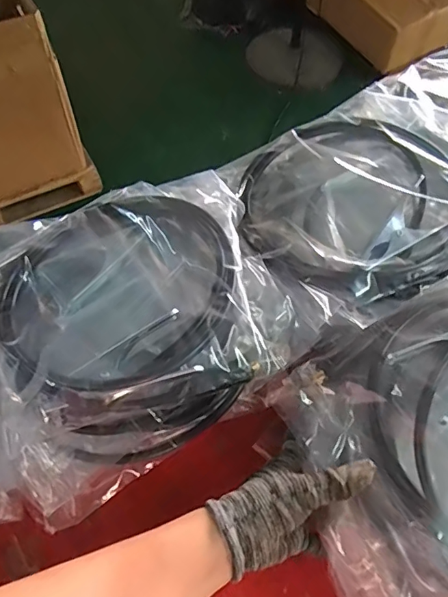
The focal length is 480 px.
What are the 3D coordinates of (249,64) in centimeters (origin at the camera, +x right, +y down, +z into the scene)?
(9.3, -86.9, 179.4)

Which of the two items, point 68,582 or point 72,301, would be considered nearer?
point 68,582

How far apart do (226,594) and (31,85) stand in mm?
1226

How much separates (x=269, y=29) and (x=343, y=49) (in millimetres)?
283

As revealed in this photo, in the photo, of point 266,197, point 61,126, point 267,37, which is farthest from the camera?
point 267,37

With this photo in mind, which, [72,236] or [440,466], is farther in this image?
[72,236]

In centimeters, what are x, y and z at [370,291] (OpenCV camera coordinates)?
(13.9, -0.7, 46.4)

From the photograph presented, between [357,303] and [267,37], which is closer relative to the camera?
[357,303]

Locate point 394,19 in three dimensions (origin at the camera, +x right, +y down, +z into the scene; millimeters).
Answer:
(571, -934, 1630)

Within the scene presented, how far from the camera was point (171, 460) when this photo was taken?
1.569ft

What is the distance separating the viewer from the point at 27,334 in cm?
41.7

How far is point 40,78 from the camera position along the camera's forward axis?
120.1 cm

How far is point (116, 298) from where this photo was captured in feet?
1.576

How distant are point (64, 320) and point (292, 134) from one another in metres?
0.335

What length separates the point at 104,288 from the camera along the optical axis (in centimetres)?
47.7

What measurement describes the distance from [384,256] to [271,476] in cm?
23.7

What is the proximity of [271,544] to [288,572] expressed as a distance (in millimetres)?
107

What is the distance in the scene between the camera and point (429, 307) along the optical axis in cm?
43.8

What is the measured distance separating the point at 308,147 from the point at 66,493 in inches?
17.30

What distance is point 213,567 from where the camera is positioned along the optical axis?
1.103ft

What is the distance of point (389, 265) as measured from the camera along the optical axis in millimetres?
468

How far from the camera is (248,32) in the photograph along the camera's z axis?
179.0 cm

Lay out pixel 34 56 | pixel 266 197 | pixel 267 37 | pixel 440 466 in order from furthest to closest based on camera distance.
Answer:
pixel 267 37 → pixel 34 56 → pixel 266 197 → pixel 440 466
